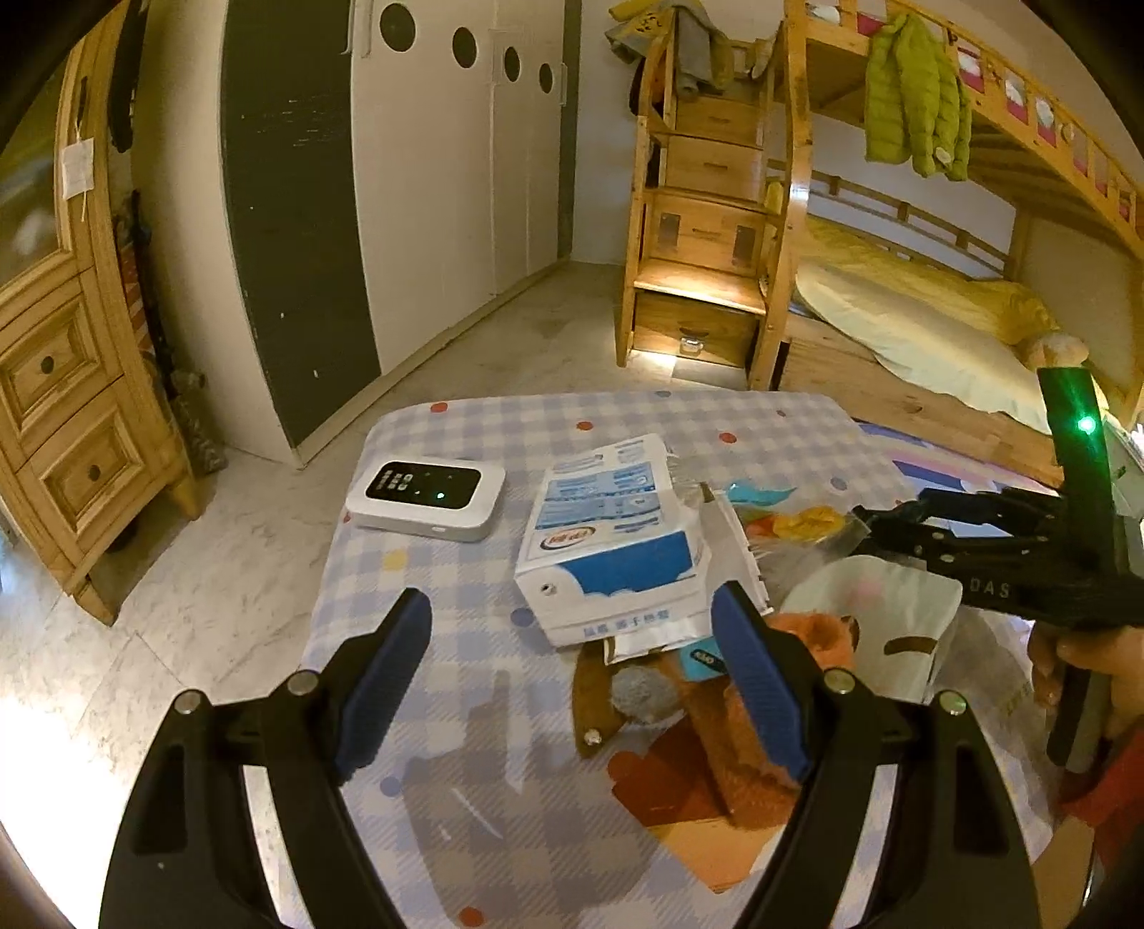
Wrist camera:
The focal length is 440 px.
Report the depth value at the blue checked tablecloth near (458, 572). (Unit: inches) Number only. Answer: 9.1
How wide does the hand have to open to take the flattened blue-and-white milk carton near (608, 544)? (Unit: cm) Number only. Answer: 6.8
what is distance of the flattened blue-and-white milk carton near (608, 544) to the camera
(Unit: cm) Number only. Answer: 15.2
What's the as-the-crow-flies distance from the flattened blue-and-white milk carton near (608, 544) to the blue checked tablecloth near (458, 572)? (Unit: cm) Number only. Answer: 11.3
